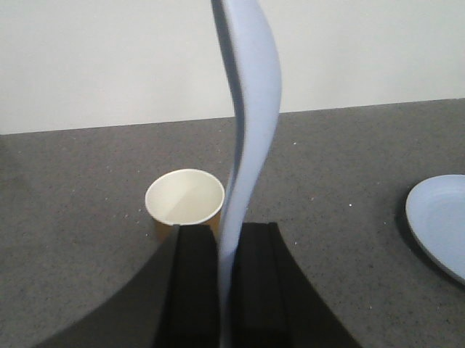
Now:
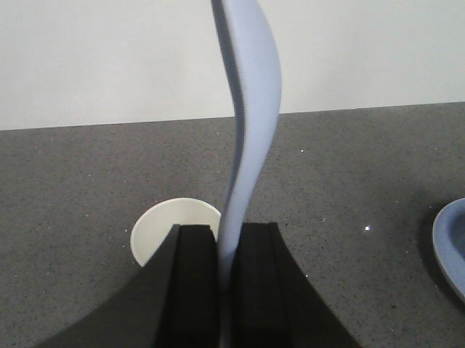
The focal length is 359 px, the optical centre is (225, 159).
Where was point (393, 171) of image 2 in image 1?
[376, 158]
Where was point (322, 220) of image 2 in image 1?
[311, 198]
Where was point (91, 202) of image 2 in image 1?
[110, 188]
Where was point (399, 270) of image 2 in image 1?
[377, 237]
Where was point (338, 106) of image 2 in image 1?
[329, 106]
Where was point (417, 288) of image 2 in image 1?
[392, 251]
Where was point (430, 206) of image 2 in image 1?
[408, 186]
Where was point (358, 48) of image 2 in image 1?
[343, 53]
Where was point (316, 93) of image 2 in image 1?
[307, 93]
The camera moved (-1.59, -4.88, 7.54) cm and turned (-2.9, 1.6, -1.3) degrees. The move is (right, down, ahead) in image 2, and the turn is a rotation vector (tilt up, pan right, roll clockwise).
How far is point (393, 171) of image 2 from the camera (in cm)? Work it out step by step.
Match in image 1: (376, 158)
Lens distortion: small
Corrected for the turn = (376, 158) rotated by (2.9, -1.6, 1.3) degrees = (365, 143)
Parallax in x = 365 − 393 = -28 px
Pixels from centre = 365 − 225 = 140 px
Depth = (focal length × move right − pixels from centre × move ahead) / parallax = (359 × (-1.59) − 140 × 7.54) / (-28) = (-570.81 − 1055.6) / (-28) = -1626.41 / (-28) = 58.1 cm
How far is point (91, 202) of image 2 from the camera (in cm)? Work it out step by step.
Match in image 1: (110, 188)
Lens distortion: small
Corrected for the turn = (110, 188) rotated by (2.9, -1.6, 1.3) degrees = (99, 167)
Parallax in y = 167 − 202 = -35 px
Pixels from centre = 167 − 159 = 8 px
Depth = (focal length × move down − pixels from centre × move ahead) / parallax = (359 × (-4.88) − 8 × 7.54) / (-35) = (-1751.92 − 60.32) / (-35) = -1812.24 / (-35) = 51.8 cm
